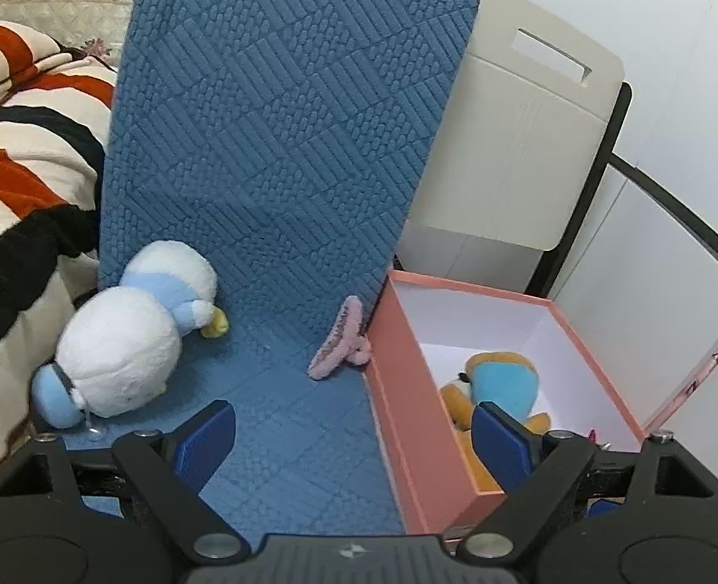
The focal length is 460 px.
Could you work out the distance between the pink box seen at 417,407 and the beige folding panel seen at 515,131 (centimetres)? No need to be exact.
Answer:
39
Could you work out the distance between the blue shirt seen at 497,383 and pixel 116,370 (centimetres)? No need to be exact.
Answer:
41
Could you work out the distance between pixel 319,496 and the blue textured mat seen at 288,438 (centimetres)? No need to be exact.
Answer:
8
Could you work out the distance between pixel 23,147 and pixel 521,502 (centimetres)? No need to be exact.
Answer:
64
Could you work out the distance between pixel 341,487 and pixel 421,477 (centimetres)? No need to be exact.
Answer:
9
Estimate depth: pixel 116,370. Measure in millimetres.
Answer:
383
